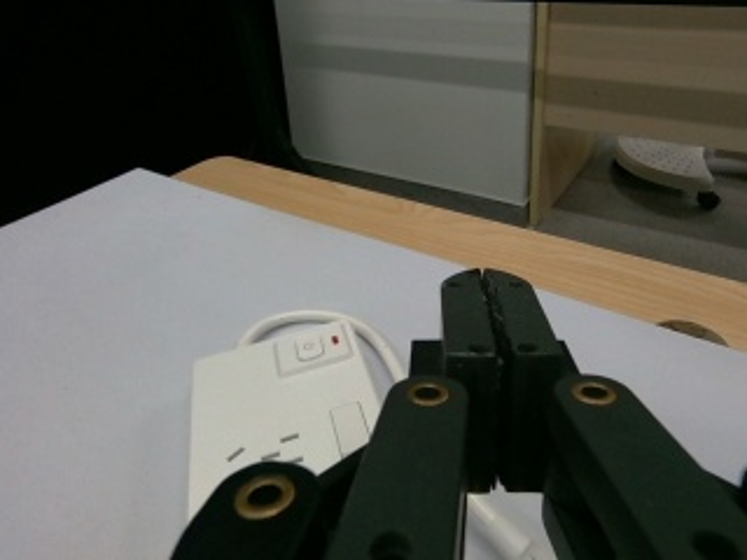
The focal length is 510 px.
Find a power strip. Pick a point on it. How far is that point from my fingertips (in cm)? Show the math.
Where the fingertips would meet: at (478, 309), depth: about 11.2 cm
Power strip: at (285, 402), depth: about 23.7 cm
Forward = object depth - fingertip depth = 23.7 - 11.2 = 12.5 cm
Right of the fingertips: about -8.0 cm
Down from the fingertips: about 5.1 cm
Total distance = sqrt(forward^2 + right^2 + down^2) = sqrt(12.5^2 + (-8.0)^2 + 5.1^2) = 15.7 cm
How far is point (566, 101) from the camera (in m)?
1.333
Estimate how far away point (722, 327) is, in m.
0.327
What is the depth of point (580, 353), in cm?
28.7
